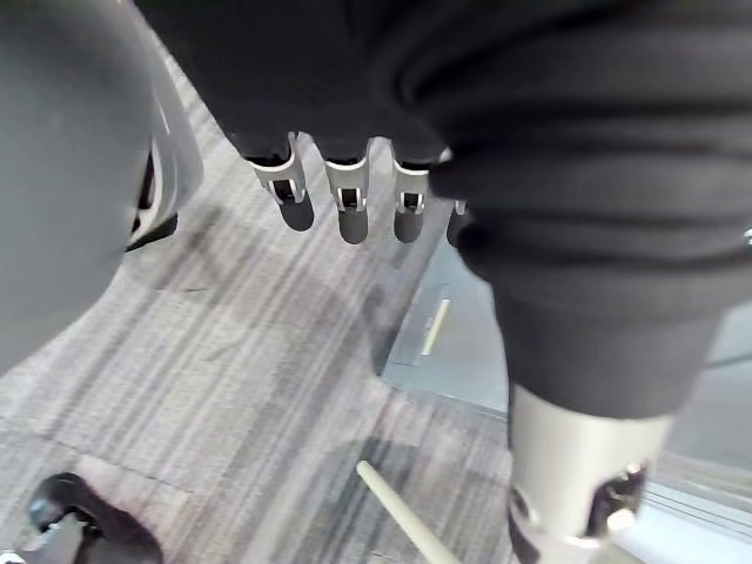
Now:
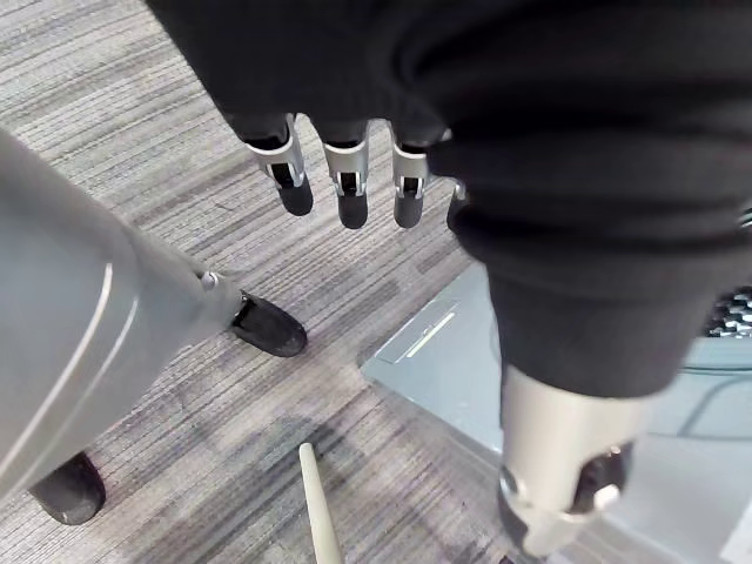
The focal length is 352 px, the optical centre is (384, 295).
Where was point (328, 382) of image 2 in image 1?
[357, 401]
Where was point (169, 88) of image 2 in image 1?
hidden
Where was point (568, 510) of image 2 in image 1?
on the gripper
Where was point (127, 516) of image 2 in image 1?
out of view
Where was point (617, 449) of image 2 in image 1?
on the gripper
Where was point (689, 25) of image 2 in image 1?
on the gripper
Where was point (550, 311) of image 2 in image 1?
on the gripper
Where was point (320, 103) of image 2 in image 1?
on the gripper
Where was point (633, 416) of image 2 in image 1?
on the gripper
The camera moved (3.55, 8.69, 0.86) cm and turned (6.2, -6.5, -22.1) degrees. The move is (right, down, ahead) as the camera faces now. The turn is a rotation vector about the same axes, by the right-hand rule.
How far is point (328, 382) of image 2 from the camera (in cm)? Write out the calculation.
Same point in image 1: (357, 401)
Lens distortion: small
Without the rotation = (357, 401) rotated by (-6.2, 6.5, 22.1) degrees = (349, 431)
Disparity in y = 431 - 382 = 49 px
Pixels from centre = 431 - 295 = 136 px
Depth = (focal length * move down - pixels from centre * move ahead) / disparity = (352 * 8.69 - 136 * 0.86) / 49 = (3058.88 - 116.96) / 49 = 2941.92 / 49 = 60.0 cm
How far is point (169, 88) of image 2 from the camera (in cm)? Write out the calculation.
Same point in image 1: hidden, so can't triangulate
Depth by eye: about 55.0 cm
